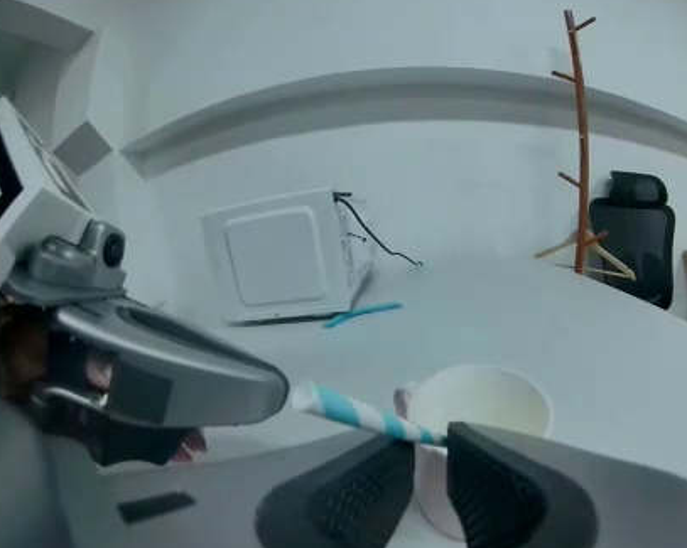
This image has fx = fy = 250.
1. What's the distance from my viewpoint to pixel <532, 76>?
Maybe 65.9 centimeters.
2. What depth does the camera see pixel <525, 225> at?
88.8 centimeters, roughly.
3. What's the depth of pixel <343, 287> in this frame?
Roughly 50.9 centimeters.
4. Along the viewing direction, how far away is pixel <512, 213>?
The depth is 89.4 centimeters.
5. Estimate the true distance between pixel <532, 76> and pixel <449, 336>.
104.0 centimeters or so.
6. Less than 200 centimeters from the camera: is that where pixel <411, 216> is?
Yes
